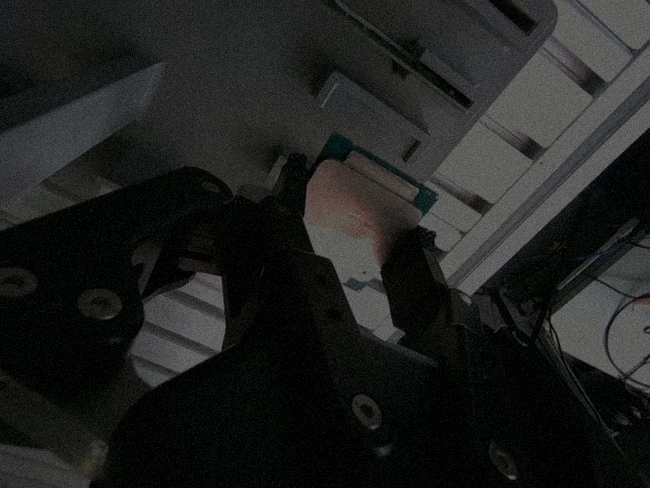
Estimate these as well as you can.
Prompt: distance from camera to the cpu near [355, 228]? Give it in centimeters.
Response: roughly 14.5 centimetres

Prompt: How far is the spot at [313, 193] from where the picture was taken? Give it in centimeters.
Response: roughly 13.7 centimetres

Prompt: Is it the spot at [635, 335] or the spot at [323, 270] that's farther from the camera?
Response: the spot at [635, 335]

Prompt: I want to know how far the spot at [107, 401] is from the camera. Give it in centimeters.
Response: roughly 6.0 centimetres

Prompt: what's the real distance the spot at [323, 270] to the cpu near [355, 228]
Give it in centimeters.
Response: roughly 5.9 centimetres

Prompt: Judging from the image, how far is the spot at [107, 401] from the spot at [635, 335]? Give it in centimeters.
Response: roughly 161.2 centimetres

